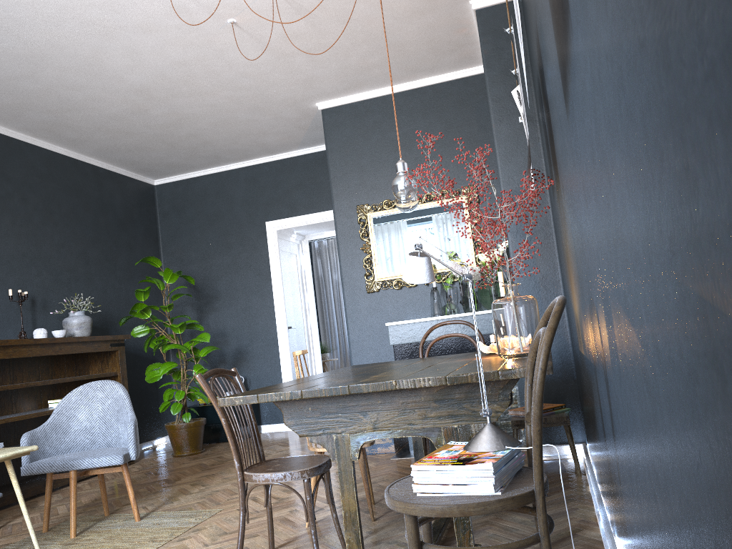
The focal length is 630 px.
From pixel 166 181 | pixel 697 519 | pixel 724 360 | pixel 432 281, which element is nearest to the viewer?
pixel 724 360

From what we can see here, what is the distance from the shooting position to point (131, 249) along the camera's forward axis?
684 centimetres

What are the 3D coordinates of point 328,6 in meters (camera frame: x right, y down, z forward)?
(-0.24, -1.78, 4.06)

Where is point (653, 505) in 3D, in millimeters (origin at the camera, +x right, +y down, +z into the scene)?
(469, 360, 1034)

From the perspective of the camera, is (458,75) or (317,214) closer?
(458,75)

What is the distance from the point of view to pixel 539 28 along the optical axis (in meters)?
2.45

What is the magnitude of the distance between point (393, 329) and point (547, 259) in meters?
1.30

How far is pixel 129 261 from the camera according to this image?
22.2ft

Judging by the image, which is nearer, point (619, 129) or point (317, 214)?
point (619, 129)

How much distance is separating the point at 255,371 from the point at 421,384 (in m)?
5.19

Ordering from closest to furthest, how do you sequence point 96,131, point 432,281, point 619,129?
1. point 619,129
2. point 432,281
3. point 96,131

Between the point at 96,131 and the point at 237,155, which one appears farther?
the point at 237,155

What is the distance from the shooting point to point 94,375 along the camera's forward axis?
215 inches

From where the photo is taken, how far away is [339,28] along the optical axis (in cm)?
435

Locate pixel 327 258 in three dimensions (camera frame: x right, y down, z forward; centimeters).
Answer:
(-70, -48, 1166)

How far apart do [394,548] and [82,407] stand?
7.31 feet

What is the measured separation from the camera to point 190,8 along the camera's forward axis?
389 centimetres

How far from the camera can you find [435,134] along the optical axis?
537 centimetres

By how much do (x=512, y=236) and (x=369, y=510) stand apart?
1926 mm

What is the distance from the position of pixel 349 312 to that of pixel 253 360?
192cm

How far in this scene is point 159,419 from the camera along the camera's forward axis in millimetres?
6894

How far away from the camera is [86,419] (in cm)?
382

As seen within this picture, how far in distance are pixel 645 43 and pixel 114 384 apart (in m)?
3.81
